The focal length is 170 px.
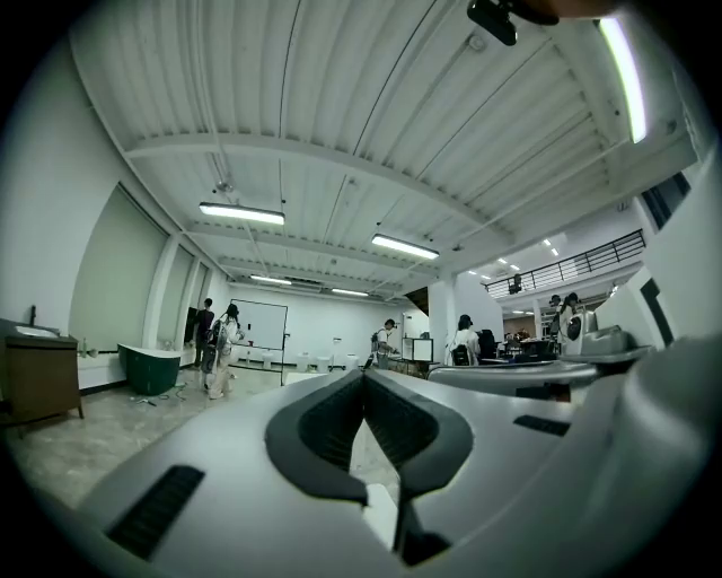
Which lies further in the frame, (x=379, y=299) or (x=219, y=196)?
(x=379, y=299)

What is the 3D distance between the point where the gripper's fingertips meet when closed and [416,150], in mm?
2150

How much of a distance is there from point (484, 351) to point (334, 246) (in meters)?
4.803

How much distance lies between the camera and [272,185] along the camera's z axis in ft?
6.589

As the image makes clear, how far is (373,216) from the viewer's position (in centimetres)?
264.5

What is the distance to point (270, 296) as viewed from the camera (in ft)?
17.178

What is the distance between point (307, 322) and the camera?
537.6cm

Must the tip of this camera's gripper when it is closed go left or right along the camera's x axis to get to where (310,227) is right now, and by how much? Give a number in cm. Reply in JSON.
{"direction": "left", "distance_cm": 97.6}

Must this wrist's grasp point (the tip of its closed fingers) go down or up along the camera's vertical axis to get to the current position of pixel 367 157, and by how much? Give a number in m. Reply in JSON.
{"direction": "up", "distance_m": 1.520}

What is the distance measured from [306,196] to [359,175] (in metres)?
1.001

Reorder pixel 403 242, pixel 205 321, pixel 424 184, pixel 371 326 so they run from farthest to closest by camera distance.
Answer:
1. pixel 371 326
2. pixel 205 321
3. pixel 403 242
4. pixel 424 184

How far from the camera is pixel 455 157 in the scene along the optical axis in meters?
1.494

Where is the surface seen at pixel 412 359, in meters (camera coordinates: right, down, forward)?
(1.114, 1.605, 3.593)

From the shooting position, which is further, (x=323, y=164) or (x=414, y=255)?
(x=414, y=255)

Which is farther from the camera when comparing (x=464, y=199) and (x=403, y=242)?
(x=403, y=242)

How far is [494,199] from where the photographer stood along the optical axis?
1949 mm

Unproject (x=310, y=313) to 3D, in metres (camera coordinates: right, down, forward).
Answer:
(-1.708, 0.825, 5.452)

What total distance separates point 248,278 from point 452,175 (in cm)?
614.1

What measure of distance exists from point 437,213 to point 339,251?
2.136m

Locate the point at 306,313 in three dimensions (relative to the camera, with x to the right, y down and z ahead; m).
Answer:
(-1.853, 0.823, 5.419)

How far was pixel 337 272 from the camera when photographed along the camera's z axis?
5.215m

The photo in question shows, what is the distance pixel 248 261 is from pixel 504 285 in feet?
28.946

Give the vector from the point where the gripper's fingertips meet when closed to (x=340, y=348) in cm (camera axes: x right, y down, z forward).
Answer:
(-75.3, 193.2, 532.3)

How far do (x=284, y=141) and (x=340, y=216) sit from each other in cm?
144.1

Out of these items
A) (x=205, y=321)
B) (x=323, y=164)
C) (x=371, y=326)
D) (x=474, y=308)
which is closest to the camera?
(x=323, y=164)

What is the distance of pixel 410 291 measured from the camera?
5.351 meters

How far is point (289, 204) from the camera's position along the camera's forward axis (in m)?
2.402
